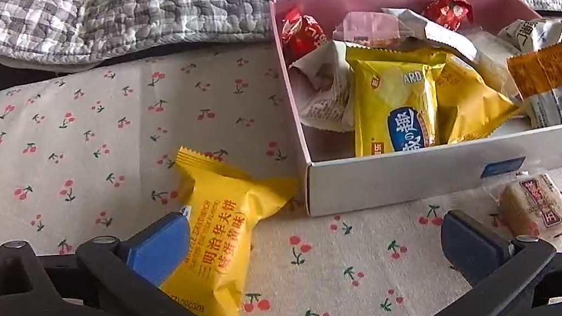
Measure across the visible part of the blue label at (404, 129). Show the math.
Real size ≈ 2.1 cm
Opposite edges: (389, 132), (422, 126)
Size in pixels = sqrt((422 - 389)^2 + (132 - 126)^2) = 34 px
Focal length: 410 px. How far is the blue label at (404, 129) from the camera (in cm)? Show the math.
Distance from the camera = focal length * real size / size in pixels = 410 * 2.1 / 34 = 25.3 cm
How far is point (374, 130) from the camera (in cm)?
24.5
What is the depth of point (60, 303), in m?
0.06
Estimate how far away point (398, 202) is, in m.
0.25
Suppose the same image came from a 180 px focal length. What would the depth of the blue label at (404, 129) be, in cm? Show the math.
Distance from the camera = focal length * real size / size in pixels = 180 * 2.1 / 34 = 11.1 cm
